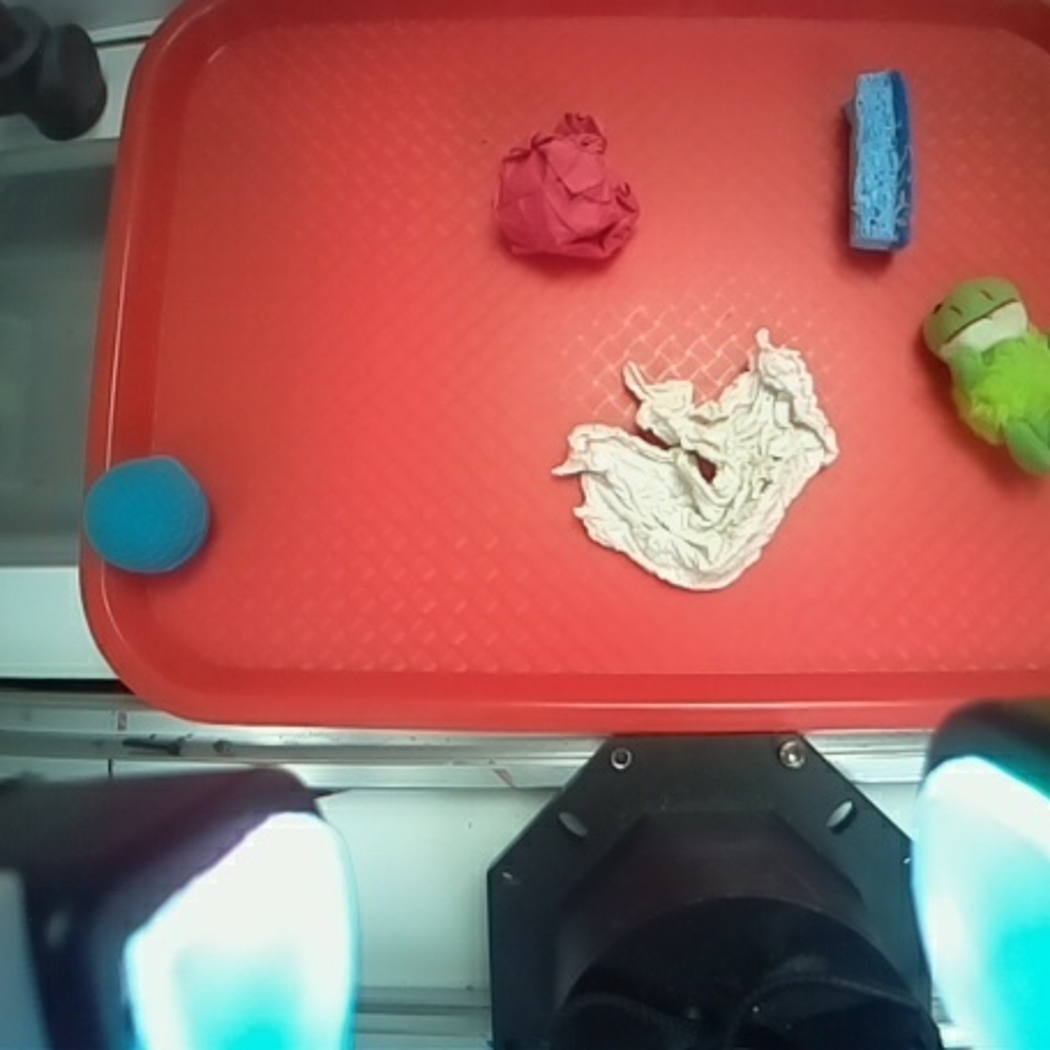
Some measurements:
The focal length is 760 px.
(1) Would you mind estimating how wide the blue ball is? Give it in m. Roughly is fine.
Solution: roughly 0.04 meters
